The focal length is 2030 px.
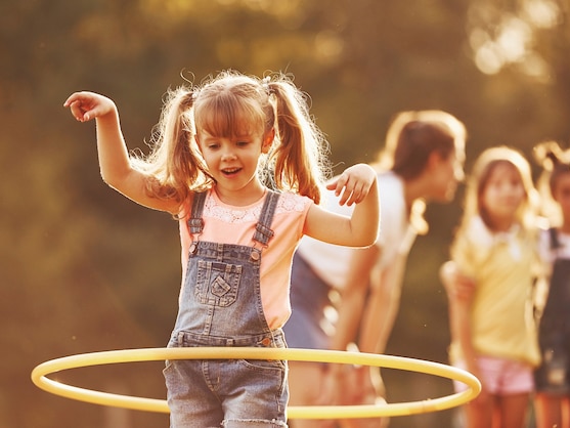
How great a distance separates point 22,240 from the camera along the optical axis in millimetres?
24154

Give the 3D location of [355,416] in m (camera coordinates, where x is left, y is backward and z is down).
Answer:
(-0.23, -6.63, 0.66)

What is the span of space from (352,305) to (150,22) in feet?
56.6

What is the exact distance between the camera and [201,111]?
5.61 metres

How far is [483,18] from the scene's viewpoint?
1040 inches

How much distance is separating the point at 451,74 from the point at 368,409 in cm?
2102

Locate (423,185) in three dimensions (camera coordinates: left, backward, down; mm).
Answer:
(-664, -9752, -135)

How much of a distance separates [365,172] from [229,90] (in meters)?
0.54

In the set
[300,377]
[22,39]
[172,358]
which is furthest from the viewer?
[22,39]

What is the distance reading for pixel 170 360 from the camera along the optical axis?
18.1 feet

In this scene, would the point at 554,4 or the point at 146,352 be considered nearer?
the point at 146,352

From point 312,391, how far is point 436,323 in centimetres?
1900

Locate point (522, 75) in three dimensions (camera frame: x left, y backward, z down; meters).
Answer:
(-3.14, -26.80, -1.83)

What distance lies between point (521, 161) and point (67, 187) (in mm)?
14710

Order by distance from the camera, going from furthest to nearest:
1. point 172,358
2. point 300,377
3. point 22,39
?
point 22,39, point 300,377, point 172,358

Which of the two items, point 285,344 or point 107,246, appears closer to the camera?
point 285,344

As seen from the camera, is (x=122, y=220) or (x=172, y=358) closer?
(x=172, y=358)

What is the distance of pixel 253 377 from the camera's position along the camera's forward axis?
5376mm

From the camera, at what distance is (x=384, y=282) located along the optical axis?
10.2m

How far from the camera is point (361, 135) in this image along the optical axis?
27009mm

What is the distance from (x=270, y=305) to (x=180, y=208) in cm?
49

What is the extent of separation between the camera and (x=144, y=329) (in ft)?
85.9

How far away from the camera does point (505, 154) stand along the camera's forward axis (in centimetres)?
1110
